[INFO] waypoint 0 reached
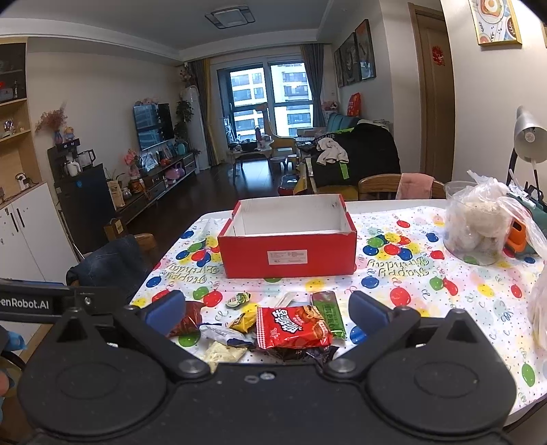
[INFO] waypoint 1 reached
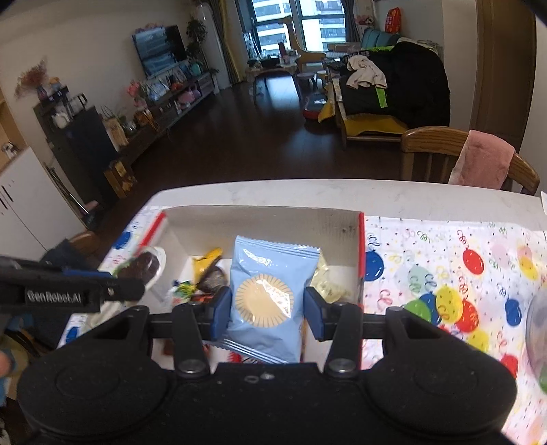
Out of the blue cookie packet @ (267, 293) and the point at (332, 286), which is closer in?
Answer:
The blue cookie packet @ (267, 293) is nearer the lens.
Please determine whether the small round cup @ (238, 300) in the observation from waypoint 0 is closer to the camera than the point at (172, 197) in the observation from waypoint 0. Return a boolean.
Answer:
True
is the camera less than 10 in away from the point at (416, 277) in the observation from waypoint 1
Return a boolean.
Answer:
False
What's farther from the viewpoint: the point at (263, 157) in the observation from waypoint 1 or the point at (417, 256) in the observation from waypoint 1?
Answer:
It's the point at (263, 157) in the observation from waypoint 1.
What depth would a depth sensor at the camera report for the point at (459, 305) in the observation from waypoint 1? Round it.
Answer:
Roughly 11 in from the viewpoint.
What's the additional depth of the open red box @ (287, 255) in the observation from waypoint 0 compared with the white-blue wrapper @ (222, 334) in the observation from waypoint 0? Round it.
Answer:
6 in farther.
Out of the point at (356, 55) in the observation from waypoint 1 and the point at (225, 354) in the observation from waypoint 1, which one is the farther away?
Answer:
My answer is the point at (356, 55) in the observation from waypoint 1.
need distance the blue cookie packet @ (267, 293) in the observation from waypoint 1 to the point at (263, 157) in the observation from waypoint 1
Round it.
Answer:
About 79 in apart.
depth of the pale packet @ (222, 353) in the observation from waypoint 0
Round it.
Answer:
Depth: 13 in.
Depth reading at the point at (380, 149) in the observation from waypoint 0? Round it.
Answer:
The depth is 79 in.
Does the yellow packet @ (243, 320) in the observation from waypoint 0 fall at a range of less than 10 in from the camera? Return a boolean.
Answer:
False
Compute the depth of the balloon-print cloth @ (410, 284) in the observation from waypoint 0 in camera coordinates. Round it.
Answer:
The depth is 18 in.
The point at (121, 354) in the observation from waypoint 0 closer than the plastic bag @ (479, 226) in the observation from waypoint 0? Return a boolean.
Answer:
True
